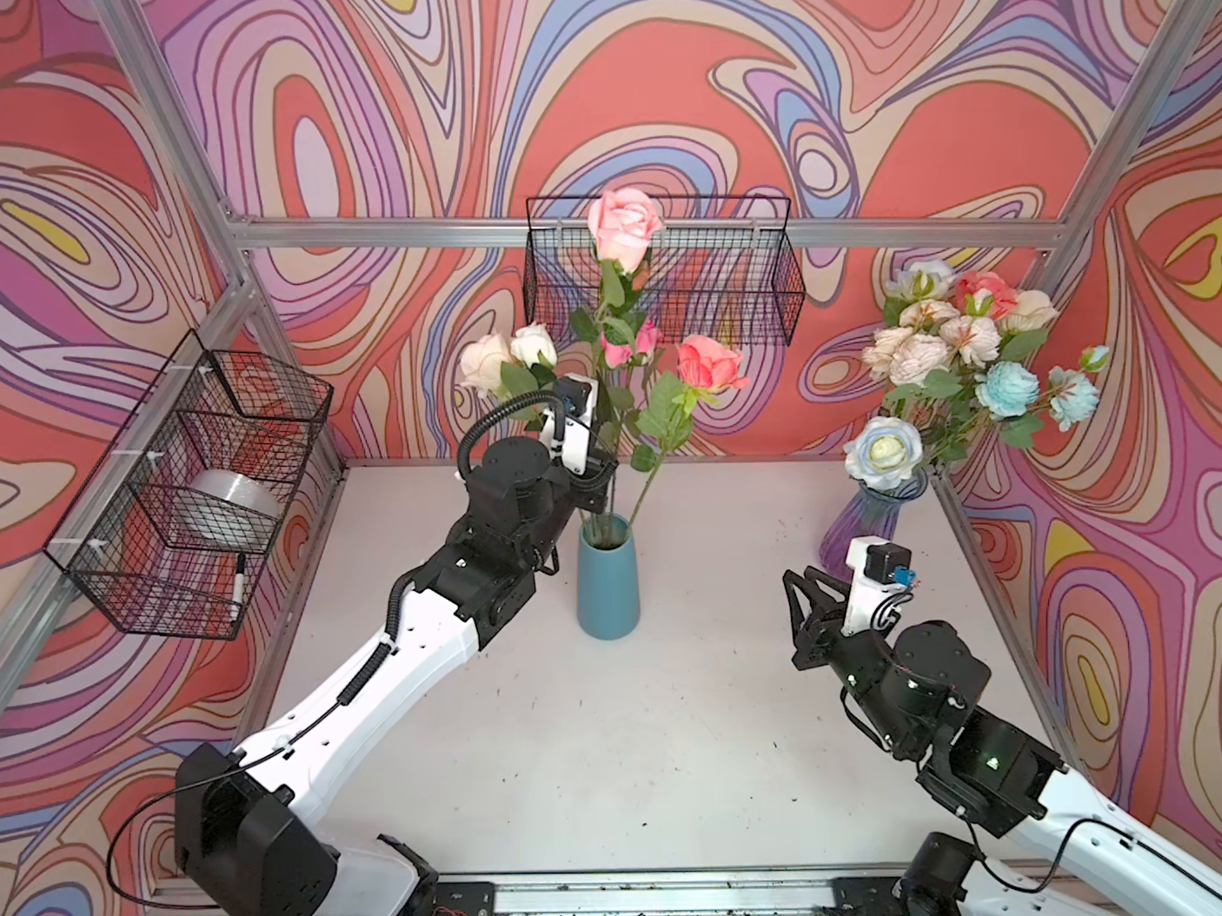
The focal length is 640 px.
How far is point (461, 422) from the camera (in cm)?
120.4
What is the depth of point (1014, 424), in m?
0.822
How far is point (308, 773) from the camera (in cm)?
41.5
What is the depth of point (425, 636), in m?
0.495
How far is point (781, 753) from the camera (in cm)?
87.9
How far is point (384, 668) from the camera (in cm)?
47.0
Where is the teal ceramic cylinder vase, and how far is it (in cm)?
(608, 607), 99.1 cm
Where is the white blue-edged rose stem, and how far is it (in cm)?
(886, 450), 72.0 cm
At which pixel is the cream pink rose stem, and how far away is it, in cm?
(1023, 322), 83.2 cm
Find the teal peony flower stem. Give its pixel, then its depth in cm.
(1009, 390), 79.6 cm
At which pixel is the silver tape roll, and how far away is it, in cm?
(248, 511), 71.6 cm
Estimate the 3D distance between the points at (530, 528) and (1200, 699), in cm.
78.1
